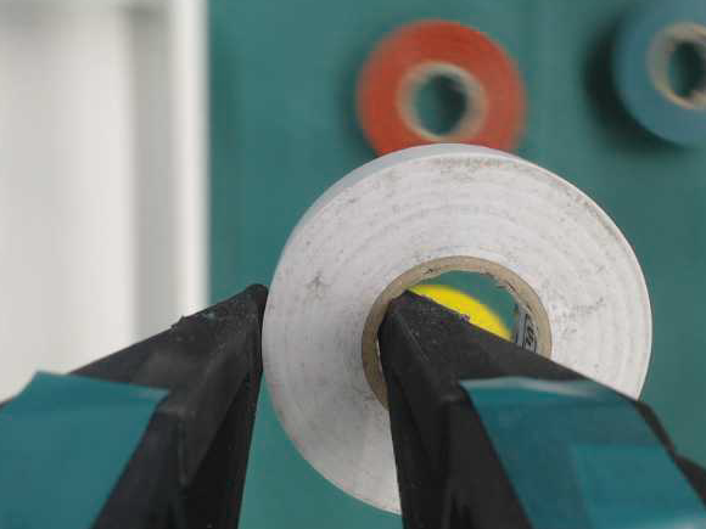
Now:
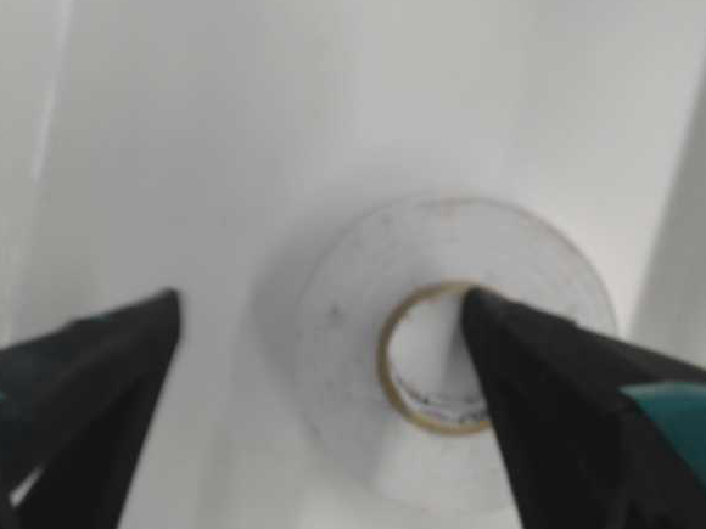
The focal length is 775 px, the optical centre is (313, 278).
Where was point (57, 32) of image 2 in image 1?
out of view
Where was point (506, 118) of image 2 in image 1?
[42, 166]
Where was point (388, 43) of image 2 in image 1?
out of view
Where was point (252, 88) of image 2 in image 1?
out of view
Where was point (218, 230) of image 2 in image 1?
out of view
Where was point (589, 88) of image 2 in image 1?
[78, 144]
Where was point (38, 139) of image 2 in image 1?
out of view
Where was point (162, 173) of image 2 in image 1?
out of view
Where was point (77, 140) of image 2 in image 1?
out of view
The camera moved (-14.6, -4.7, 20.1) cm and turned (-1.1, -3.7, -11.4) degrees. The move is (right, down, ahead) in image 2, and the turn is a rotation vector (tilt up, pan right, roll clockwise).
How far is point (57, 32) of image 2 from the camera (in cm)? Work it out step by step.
Same point in image 1: out of view, so can't triangulate
Depth by eye ~ 19.9 cm
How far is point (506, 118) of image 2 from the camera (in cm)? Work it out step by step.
Same point in image 1: (42, 166)
Lens distortion: small
Without the rotation = (42, 166) rotated by (1.1, 3.7, 11.4) degrees = (124, 107)
Disparity in x = 124 - 506 = -382 px
Pixels from centre = 124 - 313 = -189 px
Depth = (focal length * move right - pixels from centre * move ahead) / disparity = (775 * (-14.6) - (-189) * 20.1) / (-382) = (-11315 - (-3798.9)) / (-382) = -7516.1 / (-382) = 19.7 cm
